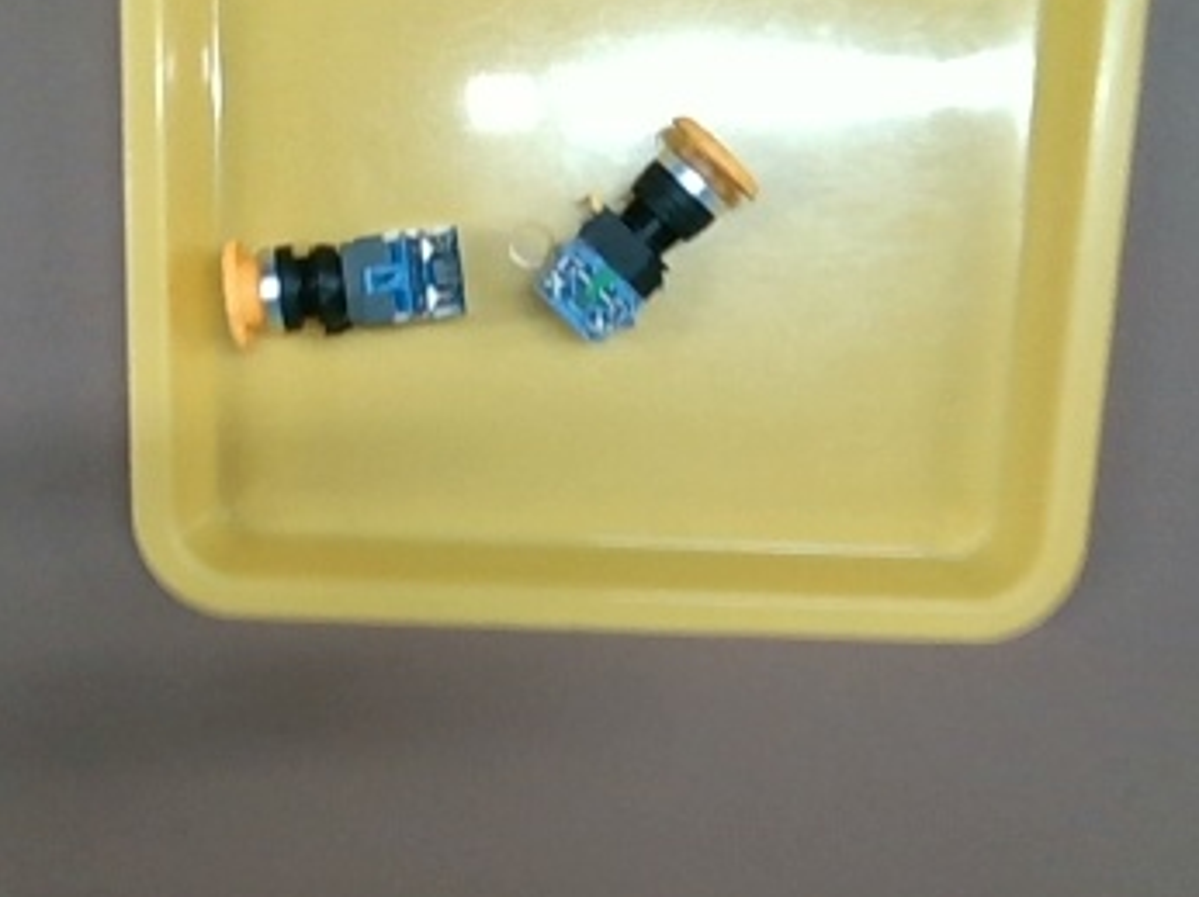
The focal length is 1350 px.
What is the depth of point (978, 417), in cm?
48.2
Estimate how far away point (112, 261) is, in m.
0.48
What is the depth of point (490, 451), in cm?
49.0
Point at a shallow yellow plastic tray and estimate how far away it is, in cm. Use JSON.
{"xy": [396, 22], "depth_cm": 46.2}
